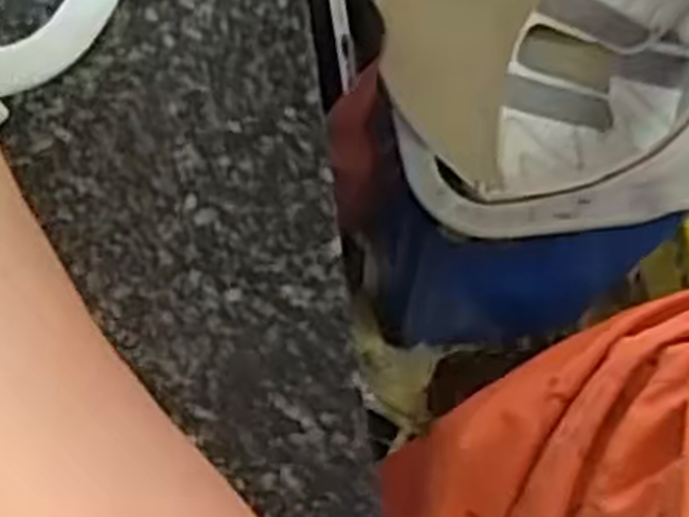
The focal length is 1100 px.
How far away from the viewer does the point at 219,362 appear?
416 millimetres

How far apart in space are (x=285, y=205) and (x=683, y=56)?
0.331m

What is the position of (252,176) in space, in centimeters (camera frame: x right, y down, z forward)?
(-3.7, -3.3, 44.4)

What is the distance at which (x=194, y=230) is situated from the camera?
0.435 meters

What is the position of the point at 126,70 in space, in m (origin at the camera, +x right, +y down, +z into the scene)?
(-0.090, -0.077, 0.455)

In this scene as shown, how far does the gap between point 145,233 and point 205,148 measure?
4.3cm

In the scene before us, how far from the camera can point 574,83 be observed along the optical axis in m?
0.666

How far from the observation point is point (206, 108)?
1.489 feet

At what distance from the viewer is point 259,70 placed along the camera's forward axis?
46.1 centimetres

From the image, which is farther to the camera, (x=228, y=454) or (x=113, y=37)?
(x=113, y=37)

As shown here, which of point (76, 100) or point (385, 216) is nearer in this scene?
point (76, 100)

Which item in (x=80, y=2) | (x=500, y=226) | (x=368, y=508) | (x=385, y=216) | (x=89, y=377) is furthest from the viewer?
(x=385, y=216)

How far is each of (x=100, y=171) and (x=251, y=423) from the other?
11.9 cm

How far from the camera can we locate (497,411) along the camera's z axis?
52.3 centimetres

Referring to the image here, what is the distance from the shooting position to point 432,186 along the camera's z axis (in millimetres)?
617

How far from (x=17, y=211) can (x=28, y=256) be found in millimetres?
15

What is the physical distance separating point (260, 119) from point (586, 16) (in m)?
0.265

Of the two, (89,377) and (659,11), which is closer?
(89,377)

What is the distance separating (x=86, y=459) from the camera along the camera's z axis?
0.827ft

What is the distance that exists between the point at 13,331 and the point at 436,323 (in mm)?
890

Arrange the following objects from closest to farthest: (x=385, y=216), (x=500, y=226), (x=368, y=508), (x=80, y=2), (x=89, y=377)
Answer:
(x=89, y=377), (x=368, y=508), (x=80, y=2), (x=500, y=226), (x=385, y=216)

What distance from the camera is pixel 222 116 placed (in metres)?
0.453

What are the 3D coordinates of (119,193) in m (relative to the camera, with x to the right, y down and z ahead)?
(-0.090, -0.026, 0.438)
